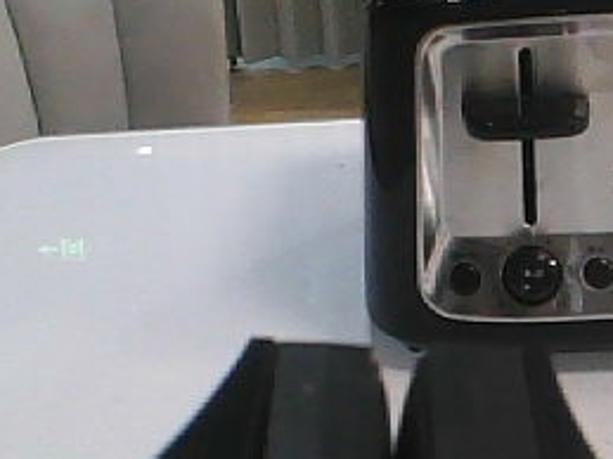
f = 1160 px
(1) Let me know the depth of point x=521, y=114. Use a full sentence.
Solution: Relative to the camera, point x=521, y=114 sits at a depth of 0.48 meters.
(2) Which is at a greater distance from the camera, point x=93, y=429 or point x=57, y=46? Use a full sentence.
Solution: Comparing how far point x=93, y=429 and point x=57, y=46 are from the camera, the farther is point x=57, y=46.
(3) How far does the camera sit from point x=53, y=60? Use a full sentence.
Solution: Point x=53, y=60 lies at roughly 1.61 meters from the camera.
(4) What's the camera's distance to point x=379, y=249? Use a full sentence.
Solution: The camera is separated from point x=379, y=249 by 0.53 meters.
